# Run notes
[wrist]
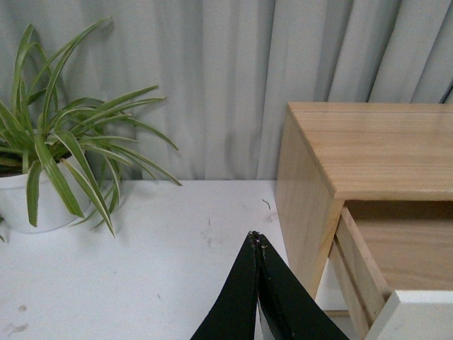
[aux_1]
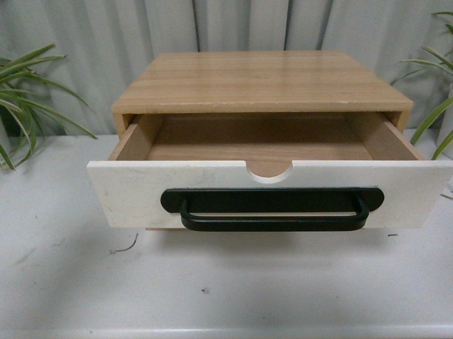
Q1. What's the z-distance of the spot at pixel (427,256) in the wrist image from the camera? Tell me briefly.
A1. Somewhere near 12.0 inches.

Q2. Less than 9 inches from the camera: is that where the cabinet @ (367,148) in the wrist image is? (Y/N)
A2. N

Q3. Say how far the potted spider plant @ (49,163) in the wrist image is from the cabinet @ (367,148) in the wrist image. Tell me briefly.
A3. Close to 16.8 inches.

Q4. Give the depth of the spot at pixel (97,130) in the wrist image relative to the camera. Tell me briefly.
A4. It's roughly 21.0 inches from the lens.

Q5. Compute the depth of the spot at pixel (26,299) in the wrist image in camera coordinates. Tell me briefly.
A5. Depth: 15.5 inches.

